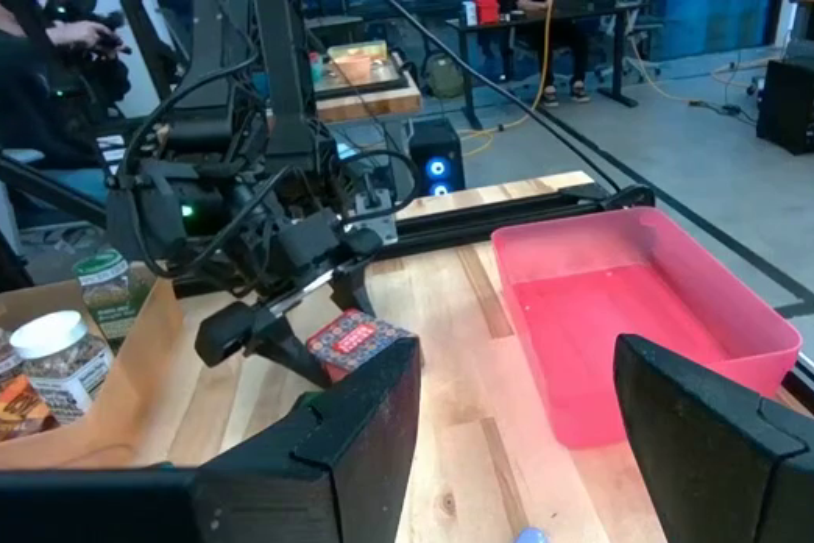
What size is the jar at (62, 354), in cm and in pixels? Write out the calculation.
Real span ≈ 7.5 cm
Edges: (37, 319), (93, 398)
Span in pixels = √((93 - 37)² + (398 - 319)²) = 97 px
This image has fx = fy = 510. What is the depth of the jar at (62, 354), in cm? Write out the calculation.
Depth = focal length · real span / span in pixels = 510 · 7.5 / 97 = 39.4 cm
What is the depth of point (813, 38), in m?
3.11
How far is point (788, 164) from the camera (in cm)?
278.6
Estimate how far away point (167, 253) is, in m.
0.35
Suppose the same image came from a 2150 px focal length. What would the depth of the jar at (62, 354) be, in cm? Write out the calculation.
Depth = focal length · real span / span in pixels = 2150 · 7.5 / 97 = 166.2 cm
